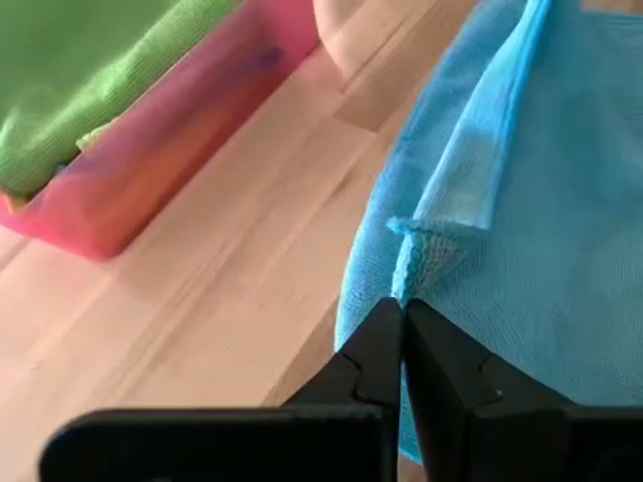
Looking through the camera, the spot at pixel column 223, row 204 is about 28.2 centimeters away.
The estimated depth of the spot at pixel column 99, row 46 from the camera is 29.8 centimeters.
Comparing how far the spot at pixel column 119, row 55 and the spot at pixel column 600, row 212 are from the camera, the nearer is the spot at pixel column 600, row 212.
